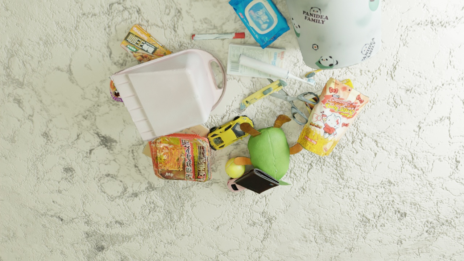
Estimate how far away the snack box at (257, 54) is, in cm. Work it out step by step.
Endpoints: (227, 58), (284, 64)
Real size ~ 15.8 cm
Size in the image = sqrt((284 - 227)**2 + (64 - 58)**2) = 57 px
Focal length ~ 330 px
Distance = focal length * real size / size in the image = 330 * 15.8 / 57 = 91.5 cm
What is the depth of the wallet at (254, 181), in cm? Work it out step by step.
Endpoints: (234, 181), (279, 184)
Real size ~ 14.1 cm
Size in the image = sqrt((279 - 234)**2 + (184 - 181)**2) = 45 px
Distance = focal length * real size / size in the image = 330 * 14.1 / 45 = 103.4 cm
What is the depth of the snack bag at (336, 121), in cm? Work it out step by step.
Endpoints: (336, 79), (298, 151)
Real size ~ 23.1 cm
Size in the image = sqrt((336 - 298)**2 + (151 - 79)**2) = 81 px
Distance = focal length * real size / size in the image = 330 * 23.1 / 81 = 94.1 cm
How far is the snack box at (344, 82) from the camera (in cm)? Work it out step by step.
Endpoints: (306, 108), (351, 81)
Real size ~ 15.1 cm
Size in the image = sqrt((351 - 306)**2 + (108 - 81)**2) = 52 px
Distance = focal length * real size / size in the image = 330 * 15.1 / 52 = 95.8 cm
